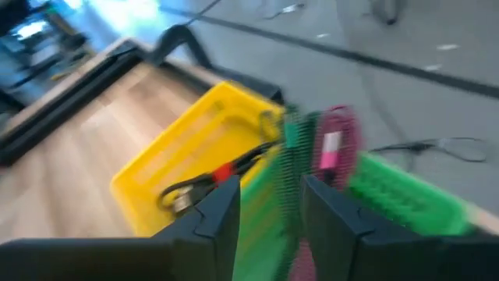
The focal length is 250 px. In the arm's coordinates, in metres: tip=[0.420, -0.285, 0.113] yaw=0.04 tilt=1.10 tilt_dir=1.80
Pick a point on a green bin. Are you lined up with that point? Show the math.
Green bin: at (405, 204)
Where the gripper would land if lowered straight down: (302, 238)
Gap right in the image ≈ 0.068 m
Gap up in the image ≈ 0.019 m
Image right, in the arm's axes = (cos(yaw), sin(yaw)) = (cos(0.04), sin(0.04)) = (0.999, 0.040)
Image up, in the arm's axes = (-sin(yaw), cos(yaw)) = (-0.040, 0.999)
Move = gap right × image right + gap up × image up = 0.068 × (0.999, 0.040) + 0.019 × (-0.040, 0.999) = (0.067, 0.022) m
Goal = tip + move = (0.420, -0.285) + (0.067, 0.022) = (0.487, -0.263) m
Distance to move = √(0.067² + 0.022²) = 0.071 m
Lined up (within 0.02 m)? 0.071 ≥ 0.02, so no
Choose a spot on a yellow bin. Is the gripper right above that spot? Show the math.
Yellow bin: at (179, 163)
Where the gripper would land if lowered straight down: (302, 238)
Gap right in the image ≈ -0.122 m
Gap up in the image ≈ 0.102 m
Image right, in the arm's axes = (cos(yaw), sin(yaw)) = (cos(0.04), sin(0.04)) = (0.999, 0.040)
Image up, in the arm's axes = (-sin(yaw), cos(yaw)) = (-0.040, 0.999)
Move = gap right × image right + gap up × image up = -0.122 × (0.999, 0.040) + 0.102 × (-0.040, 0.999) = (-0.126, 0.097) m
Goal = tip + move = (0.420, -0.285) + (-0.126, 0.097) = (0.294, -0.188) m
Distance to move = √((-0.126)² + 0.097²) = 0.159 m
Lined up (within 0.02 m)? 0.159 ≥ 0.02, so no
